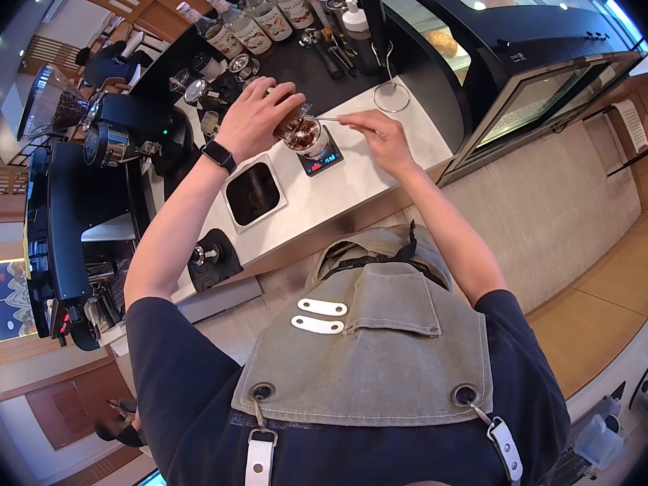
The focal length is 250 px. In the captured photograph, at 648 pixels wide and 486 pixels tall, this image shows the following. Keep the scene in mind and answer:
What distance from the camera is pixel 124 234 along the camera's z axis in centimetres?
57.0

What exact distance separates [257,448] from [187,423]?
0.068 m

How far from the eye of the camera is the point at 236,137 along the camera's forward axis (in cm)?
32.6

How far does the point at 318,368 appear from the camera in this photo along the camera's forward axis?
0.737ft

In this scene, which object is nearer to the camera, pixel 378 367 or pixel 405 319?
pixel 378 367

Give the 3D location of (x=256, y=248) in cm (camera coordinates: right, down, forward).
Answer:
(-17.6, 1.3, 63.2)

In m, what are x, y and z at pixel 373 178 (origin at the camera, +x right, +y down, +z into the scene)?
(0.111, -0.145, 0.542)

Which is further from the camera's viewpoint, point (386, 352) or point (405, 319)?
point (405, 319)

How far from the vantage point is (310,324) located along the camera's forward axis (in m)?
0.293

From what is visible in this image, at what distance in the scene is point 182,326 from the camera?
0.262 metres

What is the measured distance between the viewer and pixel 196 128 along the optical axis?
69.5 centimetres

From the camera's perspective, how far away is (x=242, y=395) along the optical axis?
0.200 metres

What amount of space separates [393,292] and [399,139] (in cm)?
23.5

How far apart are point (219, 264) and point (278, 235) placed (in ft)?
0.682

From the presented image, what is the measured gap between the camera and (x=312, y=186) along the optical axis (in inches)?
23.19

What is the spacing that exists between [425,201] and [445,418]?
32.0 centimetres

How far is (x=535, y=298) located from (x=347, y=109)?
1.579m

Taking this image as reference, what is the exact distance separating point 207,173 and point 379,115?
0.281 metres

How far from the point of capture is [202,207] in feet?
1.063

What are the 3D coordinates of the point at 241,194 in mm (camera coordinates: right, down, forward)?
(-268, -157, 768)
